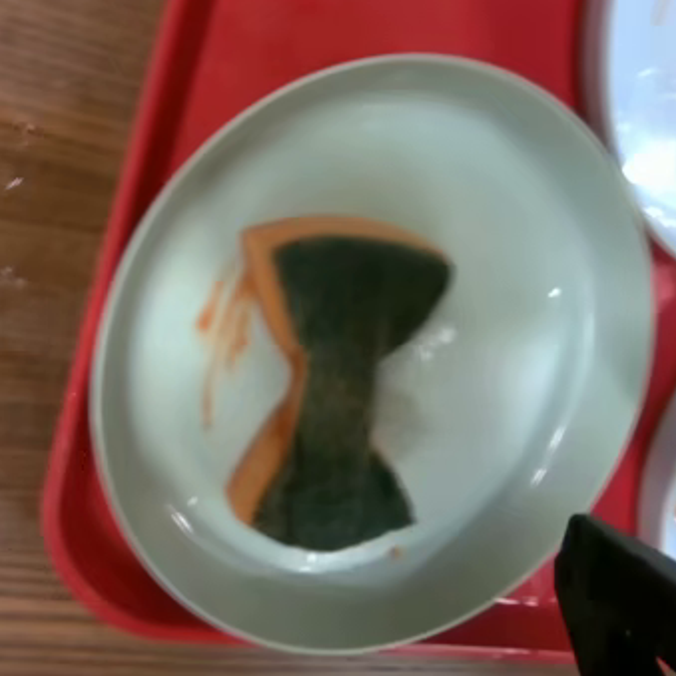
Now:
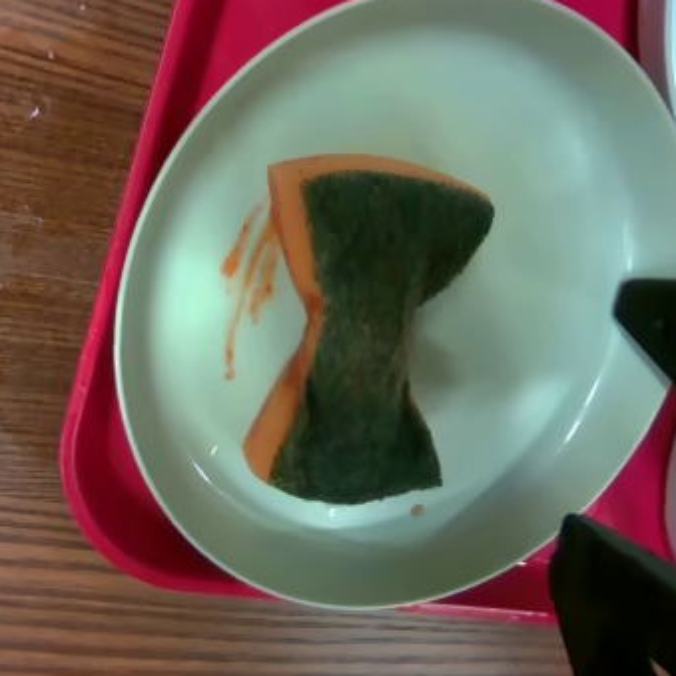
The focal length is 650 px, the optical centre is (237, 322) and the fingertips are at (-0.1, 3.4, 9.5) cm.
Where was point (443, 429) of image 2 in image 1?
[419, 471]
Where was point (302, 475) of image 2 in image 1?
[283, 520]
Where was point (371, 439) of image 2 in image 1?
[347, 487]
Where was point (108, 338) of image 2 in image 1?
[87, 394]
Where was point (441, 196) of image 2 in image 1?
[401, 258]
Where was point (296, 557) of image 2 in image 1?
[277, 602]
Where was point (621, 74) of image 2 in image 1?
[572, 142]
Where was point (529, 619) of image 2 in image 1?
[512, 656]
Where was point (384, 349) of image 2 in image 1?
[356, 403]
